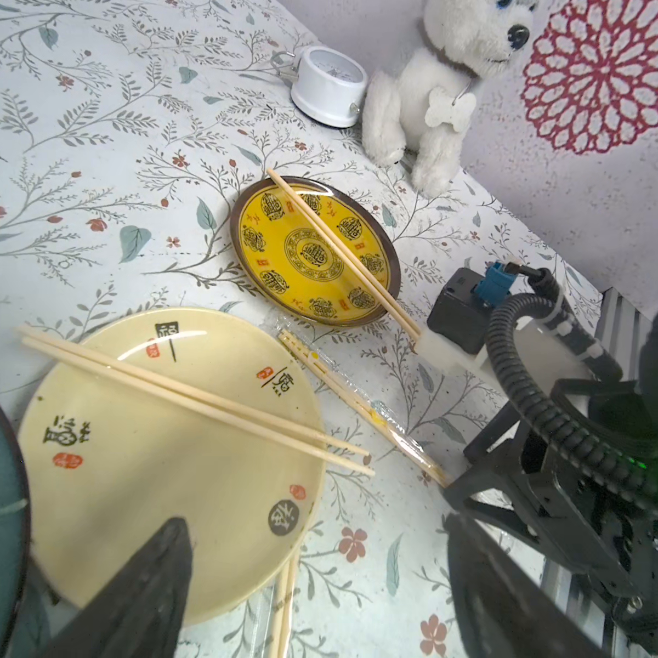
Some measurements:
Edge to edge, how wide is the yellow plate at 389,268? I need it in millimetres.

149 mm

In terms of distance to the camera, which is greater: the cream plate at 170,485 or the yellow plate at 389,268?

the yellow plate

